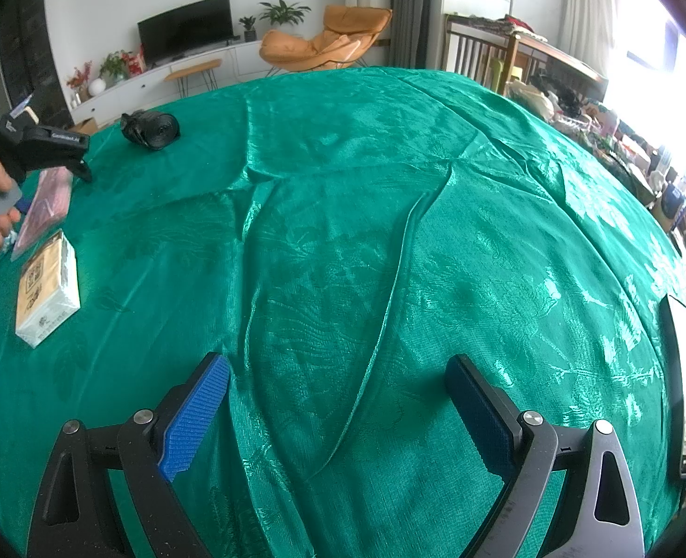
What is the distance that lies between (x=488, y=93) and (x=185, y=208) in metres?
0.477

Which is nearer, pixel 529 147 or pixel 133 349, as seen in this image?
pixel 133 349

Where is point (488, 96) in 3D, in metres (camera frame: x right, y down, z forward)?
(0.235, -0.290, 0.349)

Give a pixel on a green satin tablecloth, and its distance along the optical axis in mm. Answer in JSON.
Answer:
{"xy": [337, 230], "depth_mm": 158}

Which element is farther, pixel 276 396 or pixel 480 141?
pixel 480 141

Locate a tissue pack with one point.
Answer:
[48,291]

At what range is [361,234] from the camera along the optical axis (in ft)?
0.511

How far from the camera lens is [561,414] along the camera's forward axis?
0.092m

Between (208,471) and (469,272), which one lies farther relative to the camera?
(469,272)

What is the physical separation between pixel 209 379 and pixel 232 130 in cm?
25.2

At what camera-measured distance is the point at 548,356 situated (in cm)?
11.1

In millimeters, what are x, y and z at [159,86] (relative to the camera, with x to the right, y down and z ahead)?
(-1606, -1710, 1728)

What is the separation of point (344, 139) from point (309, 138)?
0.030m

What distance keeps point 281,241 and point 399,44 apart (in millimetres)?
2538

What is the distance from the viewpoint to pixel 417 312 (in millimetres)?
127

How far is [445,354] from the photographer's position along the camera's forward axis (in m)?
0.114

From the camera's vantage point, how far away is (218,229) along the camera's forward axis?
0.159m

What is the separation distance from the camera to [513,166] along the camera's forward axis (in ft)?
0.689

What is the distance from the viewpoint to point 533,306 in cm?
12.8
